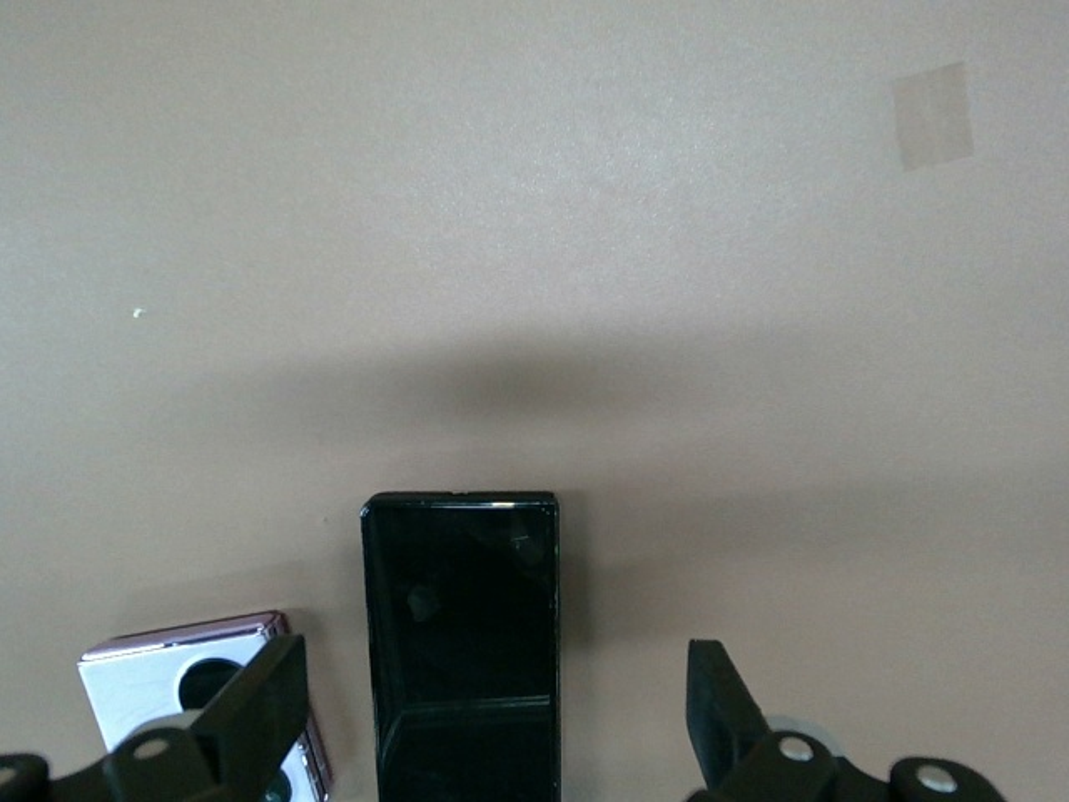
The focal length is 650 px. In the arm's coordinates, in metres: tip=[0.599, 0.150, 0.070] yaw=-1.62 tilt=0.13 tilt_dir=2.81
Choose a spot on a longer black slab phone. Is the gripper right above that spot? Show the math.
Longer black slab phone: at (461, 583)
Where the gripper would land: (517, 543)
Error right in the picture ~ -0.020 m
Error up in the picture ~ -0.015 m
Picture right, in the arm's axes = (cos(yaw), sin(yaw)) = (cos(-1.62), sin(-1.62)) = (-0.049, -0.999)
Picture up, in the arm's axes = (-sin(yaw), cos(yaw)) = (0.999, -0.049)
Move = error right * picture right + error up * picture up = -0.020 * (-0.049, -0.999) + (-0.015) * (0.999, -0.049) = (-0.014, 0.021) m
New position = tip + move = (0.599, 0.150) + (-0.014, 0.021) = (0.585, 0.171) m
Length of the move = sqrt((-0.014)**2 + 0.021**2) = 0.025 m
Lined up (within 0.02 m)? 0.025 >= 0.02, so no
